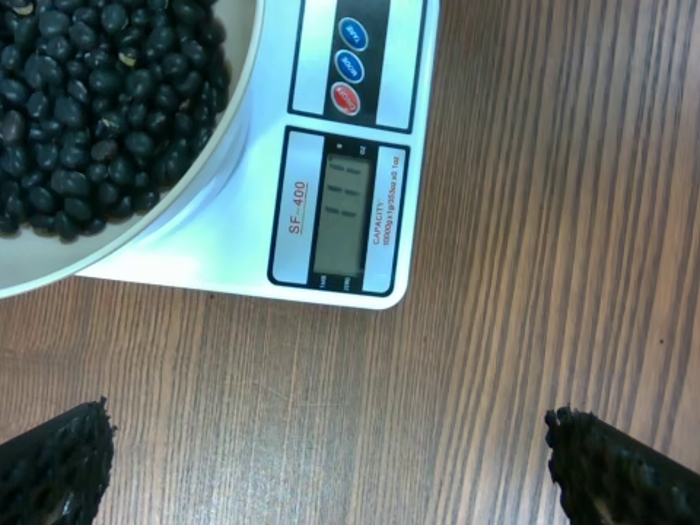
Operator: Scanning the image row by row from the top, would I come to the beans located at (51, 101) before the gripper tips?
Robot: yes
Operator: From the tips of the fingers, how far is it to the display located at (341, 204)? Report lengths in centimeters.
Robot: 12.4 cm
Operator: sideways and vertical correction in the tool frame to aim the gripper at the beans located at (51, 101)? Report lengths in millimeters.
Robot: 102 mm left and 51 mm up
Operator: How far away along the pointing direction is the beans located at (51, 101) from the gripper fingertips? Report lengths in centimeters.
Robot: 10.2 cm
